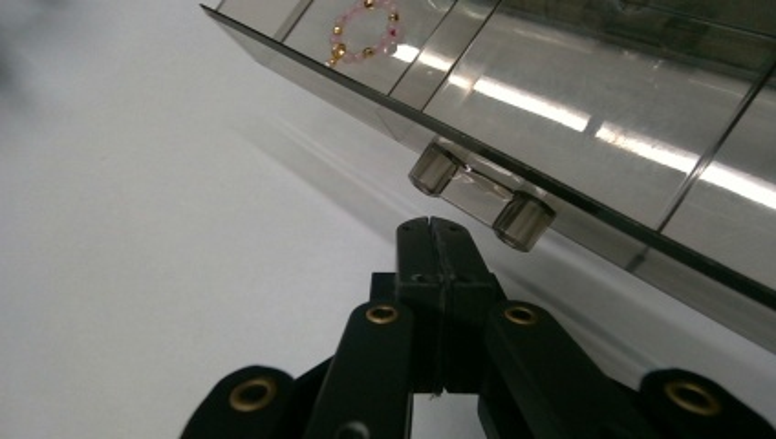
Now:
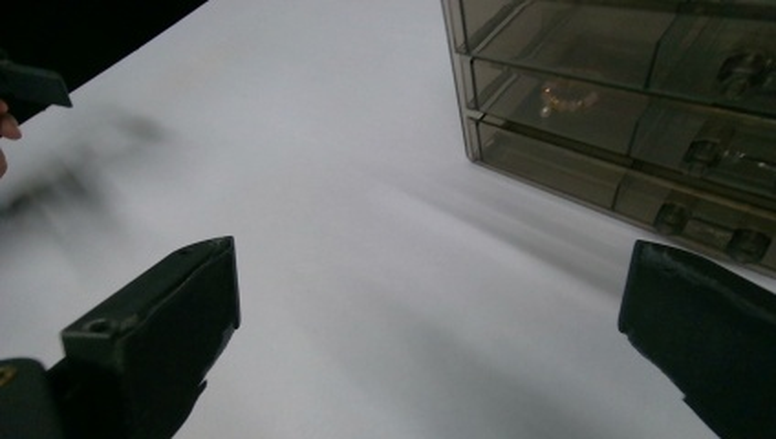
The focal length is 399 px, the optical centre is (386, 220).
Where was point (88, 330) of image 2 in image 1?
on the gripper
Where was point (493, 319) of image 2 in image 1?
[398, 151]
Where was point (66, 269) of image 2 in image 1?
out of view
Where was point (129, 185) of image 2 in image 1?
[38, 58]
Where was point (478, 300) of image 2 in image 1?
[384, 134]
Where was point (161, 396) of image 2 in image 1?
on the gripper
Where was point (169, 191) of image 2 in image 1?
[79, 59]
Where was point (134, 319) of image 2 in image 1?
on the gripper
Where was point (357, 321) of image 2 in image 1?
[261, 168]
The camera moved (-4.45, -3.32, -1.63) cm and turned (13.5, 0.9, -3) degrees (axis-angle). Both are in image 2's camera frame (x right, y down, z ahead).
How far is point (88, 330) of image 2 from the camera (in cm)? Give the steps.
Same point in image 1: it moves with the camera, so can't triangulate
Depth: about 5.4 cm
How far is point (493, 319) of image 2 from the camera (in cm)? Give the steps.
Same point in image 1: (398, 151)
Lens distortion: small
Corrected for the turn = (398, 151) rotated by (-13.5, -0.9, 3) degrees = (393, 246)
Shift in x = 393 - 493 = -100 px
Pixels from centre = 393 - 386 = 7 px
Depth = (focal length * move right - pixels from centre * move ahead) / shift = (399 * (-4.45) - 7 * (-1.63)) / (-100) = (-1775.55 - (-11.41)) / (-100) = -1764.14 / (-100) = 17.6 cm
